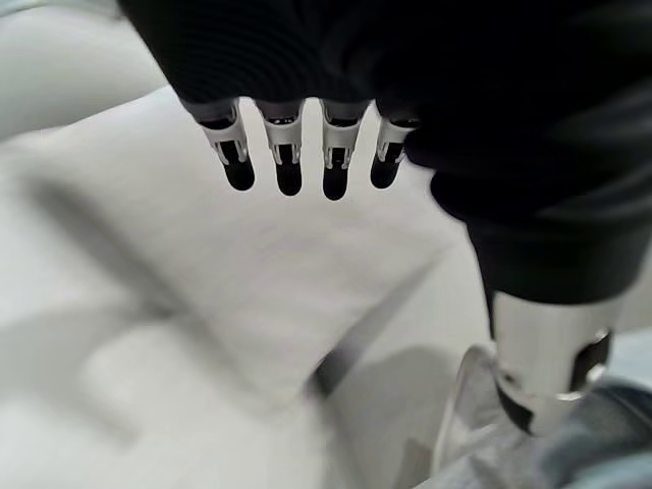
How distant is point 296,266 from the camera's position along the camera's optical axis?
35.3 cm

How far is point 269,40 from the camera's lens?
59mm

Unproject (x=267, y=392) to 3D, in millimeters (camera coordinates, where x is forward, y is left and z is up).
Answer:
(385, 79, -158)

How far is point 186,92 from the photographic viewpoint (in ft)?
0.26

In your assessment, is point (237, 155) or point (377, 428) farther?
point (377, 428)

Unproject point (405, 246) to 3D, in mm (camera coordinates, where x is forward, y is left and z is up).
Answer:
(435, -101, 23)

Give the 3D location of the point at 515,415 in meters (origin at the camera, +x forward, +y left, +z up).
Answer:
(0.113, -0.065, -0.054)

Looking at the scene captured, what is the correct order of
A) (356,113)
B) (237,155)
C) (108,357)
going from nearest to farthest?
(356,113)
(237,155)
(108,357)

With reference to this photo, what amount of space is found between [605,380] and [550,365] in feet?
0.59

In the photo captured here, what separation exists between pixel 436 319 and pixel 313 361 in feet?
0.86

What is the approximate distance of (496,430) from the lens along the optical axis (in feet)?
0.71

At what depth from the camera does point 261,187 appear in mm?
324

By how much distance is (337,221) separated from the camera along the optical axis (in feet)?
1.19

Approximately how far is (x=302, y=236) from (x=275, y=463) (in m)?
0.27

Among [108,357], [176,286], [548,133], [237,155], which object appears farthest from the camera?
[176,286]

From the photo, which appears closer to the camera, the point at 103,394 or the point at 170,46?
the point at 170,46

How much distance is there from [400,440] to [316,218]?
0.40 m

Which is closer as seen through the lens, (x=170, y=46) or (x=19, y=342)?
(x=170, y=46)

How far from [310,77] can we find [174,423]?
331 millimetres

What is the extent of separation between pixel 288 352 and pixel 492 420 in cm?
22.6

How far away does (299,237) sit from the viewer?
34.6cm

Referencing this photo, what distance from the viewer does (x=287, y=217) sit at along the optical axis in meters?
0.34

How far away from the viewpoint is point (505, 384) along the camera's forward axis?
0.340 feet
